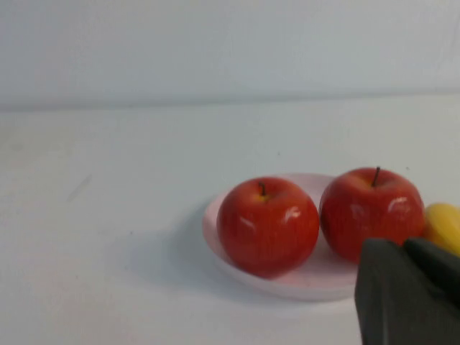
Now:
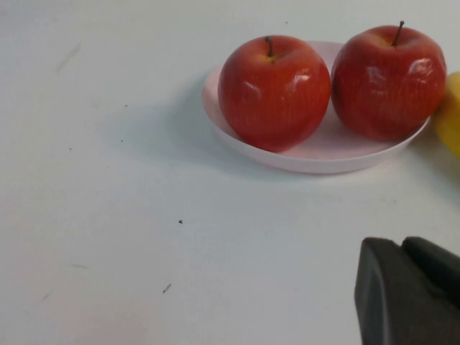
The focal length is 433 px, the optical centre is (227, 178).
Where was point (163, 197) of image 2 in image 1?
[163, 326]
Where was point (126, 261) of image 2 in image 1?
out of view
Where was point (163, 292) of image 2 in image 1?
out of view
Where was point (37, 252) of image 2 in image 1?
out of view
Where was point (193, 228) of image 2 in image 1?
out of view
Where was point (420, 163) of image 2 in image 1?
hidden
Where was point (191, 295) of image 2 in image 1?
out of view
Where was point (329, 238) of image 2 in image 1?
out of view
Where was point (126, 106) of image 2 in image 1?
[131, 232]
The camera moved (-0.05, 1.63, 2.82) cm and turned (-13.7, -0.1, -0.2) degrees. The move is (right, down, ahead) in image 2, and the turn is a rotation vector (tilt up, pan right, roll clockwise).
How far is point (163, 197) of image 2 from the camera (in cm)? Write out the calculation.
Match in image 1: (163, 326)
Lens distortion: small
Corrected for the turn = (163, 326) rotated by (13.7, 0.1, 0.2) degrees = (167, 217)
Disparity in y = 217 - 197 = 20 px
Pixels from centre = 217 - 178 = 39 px
Depth = (focal length · move down - pixels from centre · move ahead) / disparity = (433 · 1.63 - 39 · 2.82) / 20 = (705.79 - 109.98) / 20 = 595.81 / 20 = 29.8 cm
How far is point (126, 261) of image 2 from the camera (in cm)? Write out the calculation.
Match in image 1: out of view, so can't triangulate
Depth ≈ 26.7 cm
